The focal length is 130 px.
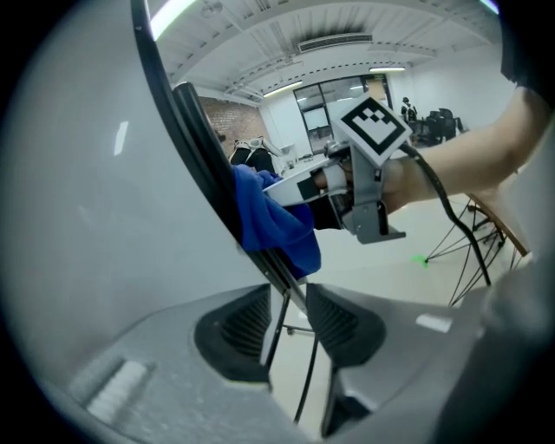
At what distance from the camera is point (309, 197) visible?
0.469ft

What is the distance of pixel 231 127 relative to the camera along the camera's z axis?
242.0 centimetres

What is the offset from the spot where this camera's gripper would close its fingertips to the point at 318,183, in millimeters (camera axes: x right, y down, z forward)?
(30, -93, 27)

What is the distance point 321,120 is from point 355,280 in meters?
4.657

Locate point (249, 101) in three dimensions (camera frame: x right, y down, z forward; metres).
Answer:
(-0.995, -3.473, 2.972)

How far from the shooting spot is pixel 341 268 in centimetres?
107.2

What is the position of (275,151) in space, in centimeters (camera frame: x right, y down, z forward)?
(-12.7, -107.6, 190.8)

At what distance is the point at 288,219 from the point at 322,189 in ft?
0.166

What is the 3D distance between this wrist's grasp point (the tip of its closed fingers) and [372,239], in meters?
0.107

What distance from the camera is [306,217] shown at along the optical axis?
0.154 meters

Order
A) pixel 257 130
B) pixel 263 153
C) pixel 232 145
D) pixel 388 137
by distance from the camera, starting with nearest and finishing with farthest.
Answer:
pixel 388 137 < pixel 263 153 < pixel 232 145 < pixel 257 130

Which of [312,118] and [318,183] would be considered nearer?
[318,183]

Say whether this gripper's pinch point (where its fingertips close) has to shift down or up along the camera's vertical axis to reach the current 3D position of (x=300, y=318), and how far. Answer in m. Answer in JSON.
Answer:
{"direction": "down", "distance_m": 0.714}

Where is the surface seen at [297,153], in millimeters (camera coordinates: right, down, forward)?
(492, -2447, 4457)

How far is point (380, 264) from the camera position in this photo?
958 millimetres

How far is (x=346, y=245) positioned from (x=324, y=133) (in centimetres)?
423.1

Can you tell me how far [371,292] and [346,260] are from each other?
0.359 metres

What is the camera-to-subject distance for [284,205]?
14.9cm

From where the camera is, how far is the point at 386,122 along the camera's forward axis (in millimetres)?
90

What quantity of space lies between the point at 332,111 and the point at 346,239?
13.754ft

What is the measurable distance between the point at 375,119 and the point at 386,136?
0.020m

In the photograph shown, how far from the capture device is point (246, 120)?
9.676 ft

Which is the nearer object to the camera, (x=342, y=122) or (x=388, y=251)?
(x=342, y=122)

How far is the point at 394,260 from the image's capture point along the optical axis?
3.071 feet

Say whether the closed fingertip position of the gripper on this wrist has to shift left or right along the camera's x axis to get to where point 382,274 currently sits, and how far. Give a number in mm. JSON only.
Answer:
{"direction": "right", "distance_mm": 816}

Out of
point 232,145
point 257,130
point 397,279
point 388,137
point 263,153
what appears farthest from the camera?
point 257,130

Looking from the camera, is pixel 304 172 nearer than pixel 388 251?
Yes
